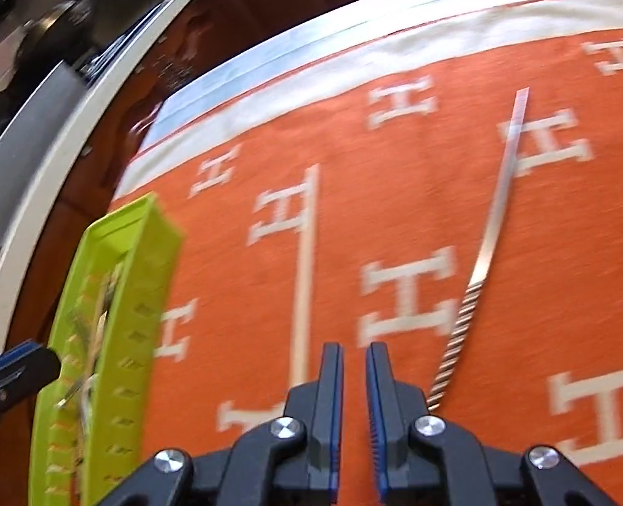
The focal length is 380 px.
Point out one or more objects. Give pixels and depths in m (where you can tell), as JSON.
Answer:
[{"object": "lime plastic tray", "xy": [62, 477]}, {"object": "pale wooden chopstick", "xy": [305, 275], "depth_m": 0.216}]

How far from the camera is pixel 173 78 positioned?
2.384 ft

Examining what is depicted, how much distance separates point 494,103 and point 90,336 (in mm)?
379

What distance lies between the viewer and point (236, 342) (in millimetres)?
219

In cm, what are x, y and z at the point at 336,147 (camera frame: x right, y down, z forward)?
(1.7, -7.4, 25.6)

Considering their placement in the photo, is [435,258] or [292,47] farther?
[292,47]

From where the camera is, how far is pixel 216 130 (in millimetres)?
370

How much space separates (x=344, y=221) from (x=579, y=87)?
0.585 feet

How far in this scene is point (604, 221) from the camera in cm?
13.8

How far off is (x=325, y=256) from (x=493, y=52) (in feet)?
0.653

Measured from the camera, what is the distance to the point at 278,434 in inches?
3.09

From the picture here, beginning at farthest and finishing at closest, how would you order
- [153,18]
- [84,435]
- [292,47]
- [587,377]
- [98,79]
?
[153,18] → [98,79] → [292,47] → [84,435] → [587,377]

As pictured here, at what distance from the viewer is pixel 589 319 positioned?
4.93 inches

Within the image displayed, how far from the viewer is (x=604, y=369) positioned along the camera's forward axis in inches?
4.42

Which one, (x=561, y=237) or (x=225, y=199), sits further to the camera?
(x=225, y=199)

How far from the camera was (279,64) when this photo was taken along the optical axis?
38.5cm

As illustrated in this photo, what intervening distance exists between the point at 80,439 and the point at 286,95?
36.4 centimetres

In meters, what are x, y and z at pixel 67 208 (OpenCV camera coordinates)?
(-0.365, -0.065, 0.470)
